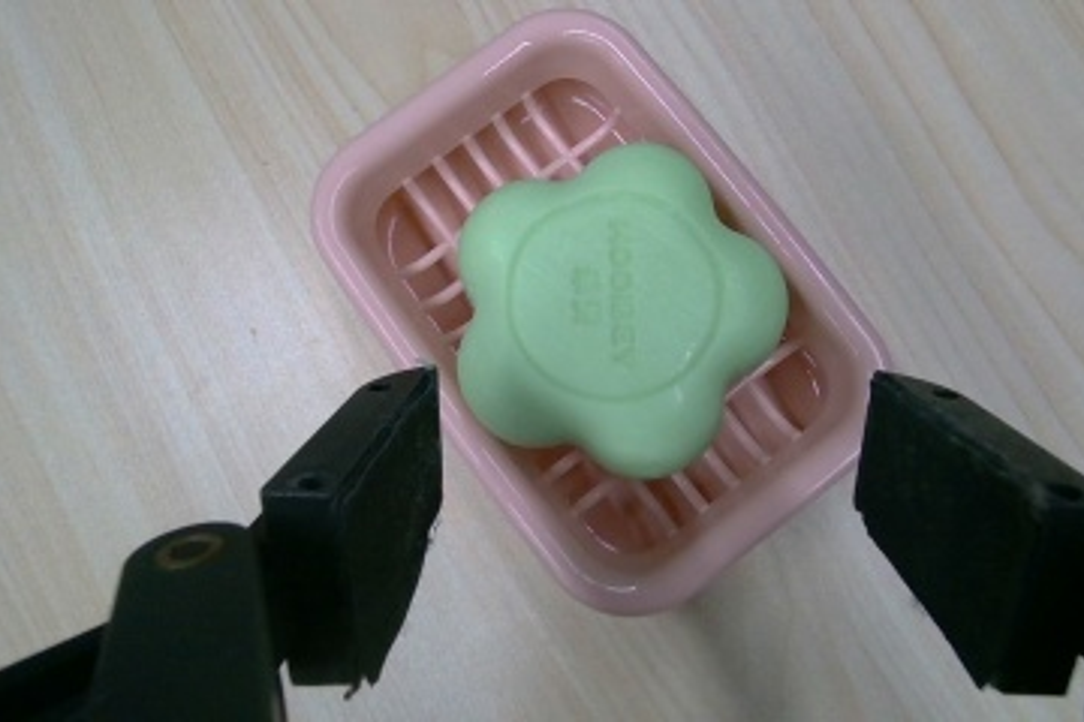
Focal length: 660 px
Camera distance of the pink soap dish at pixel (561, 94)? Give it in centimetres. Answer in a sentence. In this image, the depth of the pink soap dish at pixel (561, 94) is roughly 15.7 cm.
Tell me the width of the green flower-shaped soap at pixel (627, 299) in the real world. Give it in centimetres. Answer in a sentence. Edge to edge, the green flower-shaped soap at pixel (627, 299) spans 5.8 cm.
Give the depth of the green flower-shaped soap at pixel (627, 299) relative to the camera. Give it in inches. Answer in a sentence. The green flower-shaped soap at pixel (627, 299) appears at a camera distance of 4.7 in.
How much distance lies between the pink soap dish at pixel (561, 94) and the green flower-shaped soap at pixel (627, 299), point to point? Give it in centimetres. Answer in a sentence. A string stretched from the pink soap dish at pixel (561, 94) to the green flower-shaped soap at pixel (627, 299) would measure 6.7 cm.
